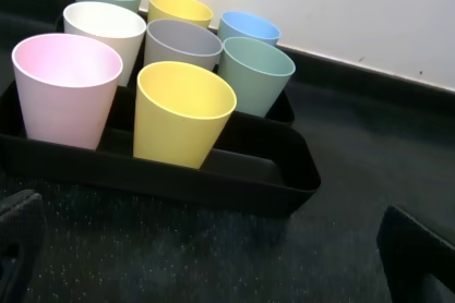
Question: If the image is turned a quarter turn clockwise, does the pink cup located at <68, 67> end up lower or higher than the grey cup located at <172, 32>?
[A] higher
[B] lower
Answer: A

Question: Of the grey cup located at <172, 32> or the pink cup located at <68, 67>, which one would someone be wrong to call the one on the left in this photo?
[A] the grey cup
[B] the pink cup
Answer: A

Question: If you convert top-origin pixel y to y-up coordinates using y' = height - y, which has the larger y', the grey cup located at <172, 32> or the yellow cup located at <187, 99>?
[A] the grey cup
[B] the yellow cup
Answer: A

